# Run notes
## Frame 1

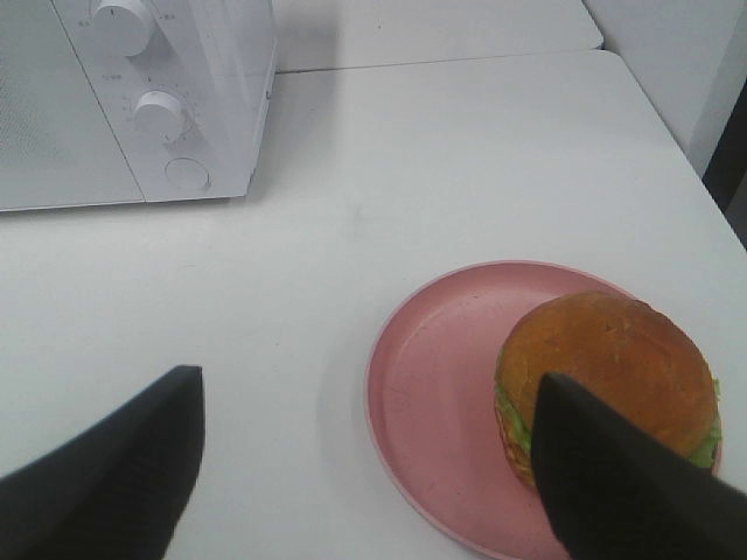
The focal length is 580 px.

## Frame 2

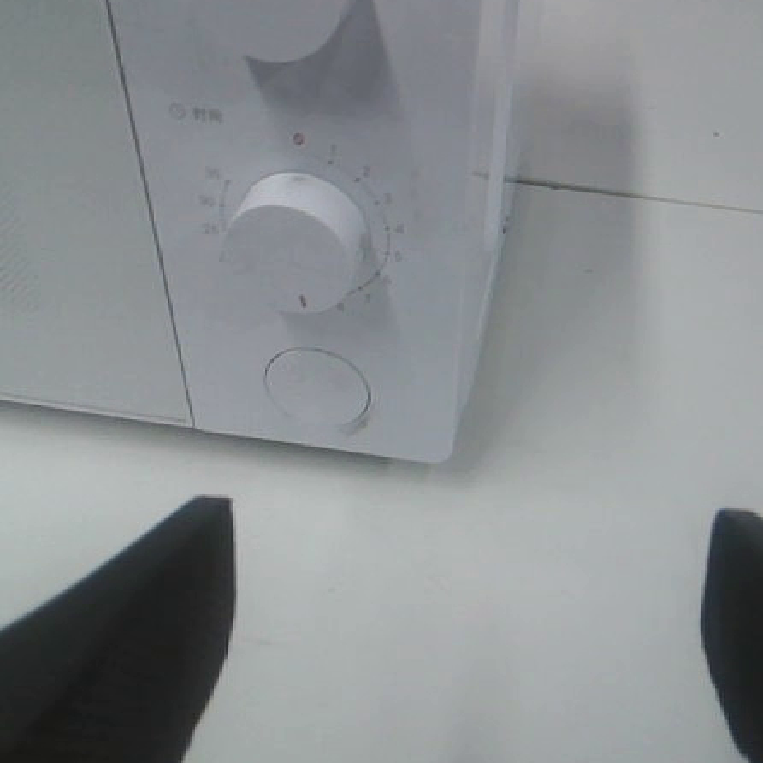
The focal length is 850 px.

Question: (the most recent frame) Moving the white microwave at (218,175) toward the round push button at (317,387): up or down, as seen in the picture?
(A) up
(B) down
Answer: B

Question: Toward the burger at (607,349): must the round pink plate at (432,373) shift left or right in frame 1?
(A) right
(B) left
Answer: A

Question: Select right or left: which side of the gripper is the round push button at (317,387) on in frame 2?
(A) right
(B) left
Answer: B

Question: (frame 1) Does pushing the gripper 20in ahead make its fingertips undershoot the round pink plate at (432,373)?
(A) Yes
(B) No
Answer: B

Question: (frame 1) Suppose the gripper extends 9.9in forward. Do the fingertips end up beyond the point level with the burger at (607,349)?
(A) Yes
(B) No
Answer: A

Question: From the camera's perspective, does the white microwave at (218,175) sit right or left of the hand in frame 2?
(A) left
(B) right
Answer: A

